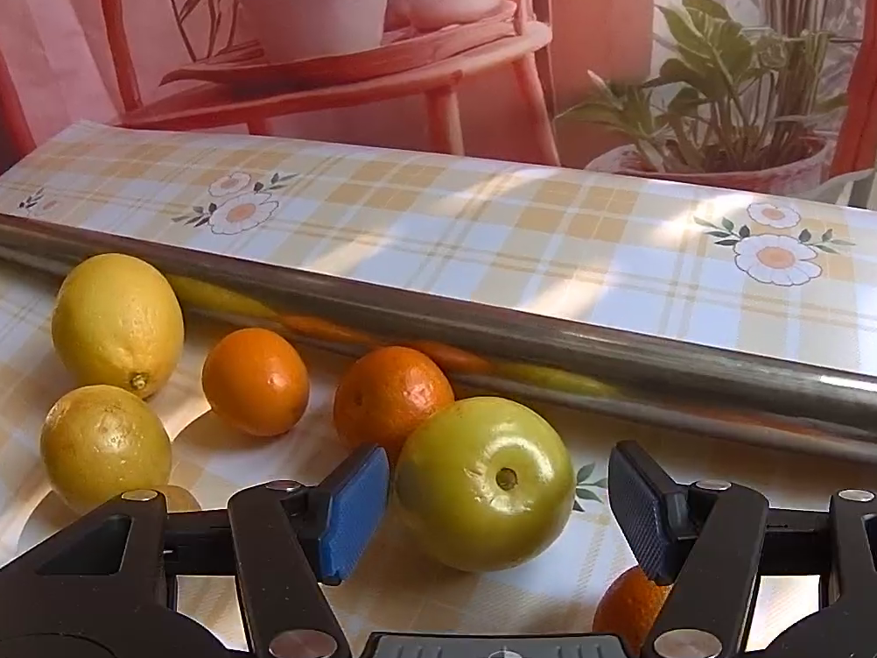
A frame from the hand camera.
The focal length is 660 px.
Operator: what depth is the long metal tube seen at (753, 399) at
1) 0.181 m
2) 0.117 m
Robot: 1
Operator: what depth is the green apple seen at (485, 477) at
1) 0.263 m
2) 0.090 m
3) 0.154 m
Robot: 3
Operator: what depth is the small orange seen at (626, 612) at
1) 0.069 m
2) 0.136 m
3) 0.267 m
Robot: 2
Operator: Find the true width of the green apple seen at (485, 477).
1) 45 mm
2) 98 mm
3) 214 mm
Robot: 1
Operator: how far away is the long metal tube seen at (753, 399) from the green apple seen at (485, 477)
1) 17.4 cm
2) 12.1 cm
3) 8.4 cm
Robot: 3
